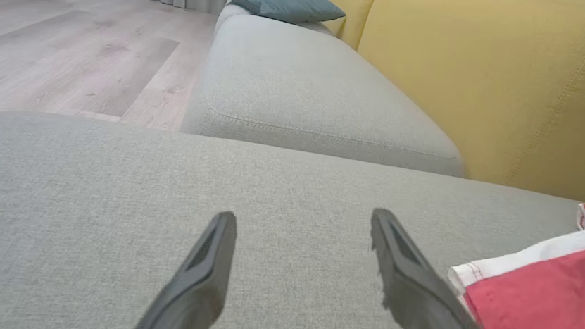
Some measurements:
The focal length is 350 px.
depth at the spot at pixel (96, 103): 123.7 cm.
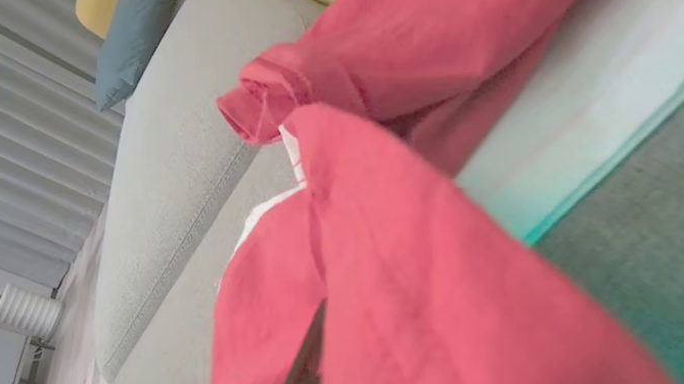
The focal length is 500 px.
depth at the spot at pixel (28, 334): 292.1 cm.
